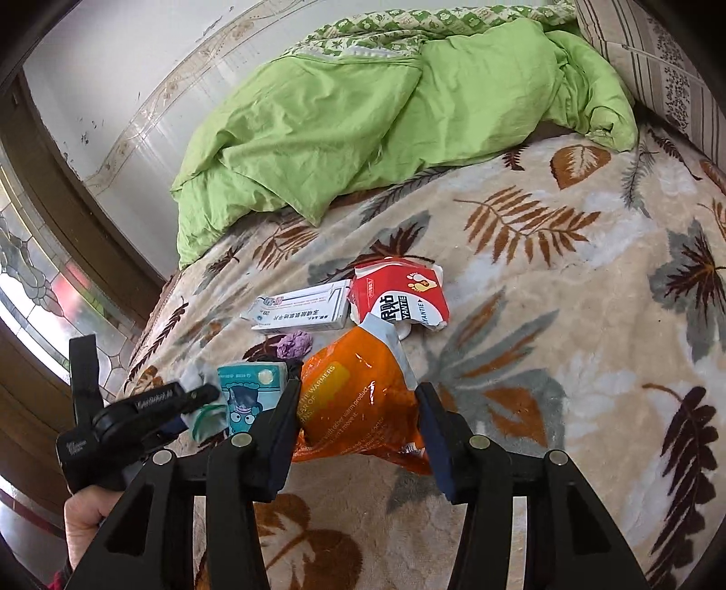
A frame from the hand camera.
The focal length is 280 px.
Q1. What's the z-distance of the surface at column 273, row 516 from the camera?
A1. The distance from the camera to the surface at column 273, row 516 is 6.2 inches.

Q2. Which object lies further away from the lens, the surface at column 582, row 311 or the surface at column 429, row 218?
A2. When the surface at column 582, row 311 and the surface at column 429, row 218 are compared by camera distance, the farther is the surface at column 429, row 218.

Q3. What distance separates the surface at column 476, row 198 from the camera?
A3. The surface at column 476, row 198 sits 11.8 inches from the camera.

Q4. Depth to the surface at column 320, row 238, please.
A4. The surface at column 320, row 238 is at a depth of 15.1 inches.

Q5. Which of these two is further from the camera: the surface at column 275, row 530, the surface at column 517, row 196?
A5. Measured from the camera, the farther of the surface at column 275, row 530 and the surface at column 517, row 196 is the surface at column 517, row 196.

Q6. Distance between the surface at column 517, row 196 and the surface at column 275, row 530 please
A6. The segment joining the surface at column 517, row 196 and the surface at column 275, row 530 has a length of 15.8 inches.

